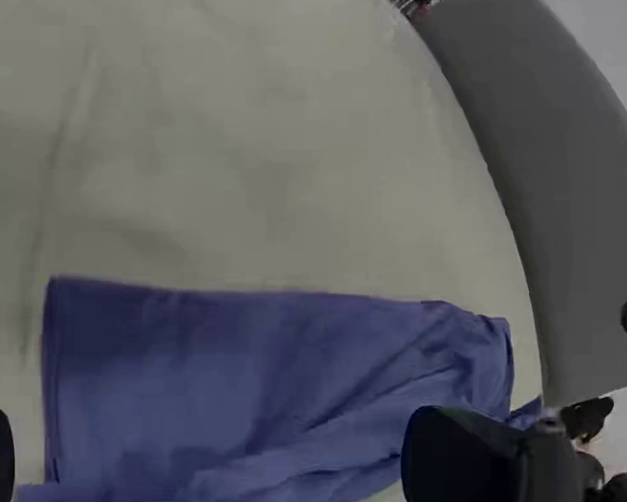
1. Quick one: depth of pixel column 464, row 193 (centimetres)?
approx. 66.9 centimetres
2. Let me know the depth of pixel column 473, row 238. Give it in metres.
approx. 0.608 metres
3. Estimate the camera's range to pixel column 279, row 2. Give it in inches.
approx. 15.4 inches
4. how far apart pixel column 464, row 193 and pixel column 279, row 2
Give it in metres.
approx. 0.467 metres
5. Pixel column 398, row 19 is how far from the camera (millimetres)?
approx. 1049 millimetres
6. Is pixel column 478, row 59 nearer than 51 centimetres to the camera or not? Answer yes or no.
no
